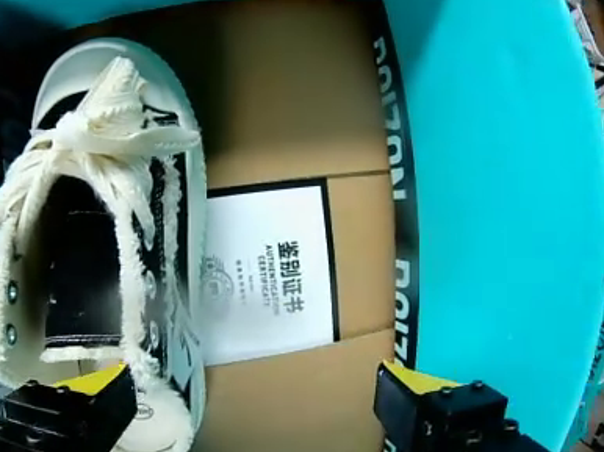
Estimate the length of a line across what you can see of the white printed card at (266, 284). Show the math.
True span ≈ 11.4 cm
Edge pixels: (260, 185), (271, 353)
Span in the image = √((271 − 260)² + (353 − 185)²) = 168 px
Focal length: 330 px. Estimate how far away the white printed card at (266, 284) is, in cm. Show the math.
Depth = focal length × true span / span in the image = 330 × 11.4 / 168 = 22.4 cm
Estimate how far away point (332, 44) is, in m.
0.194
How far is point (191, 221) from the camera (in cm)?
17.1
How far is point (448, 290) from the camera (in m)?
0.167
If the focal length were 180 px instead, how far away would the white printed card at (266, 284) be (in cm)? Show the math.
Depth = focal length × true span / span in the image = 180 × 11.4 / 168 = 12.2 cm
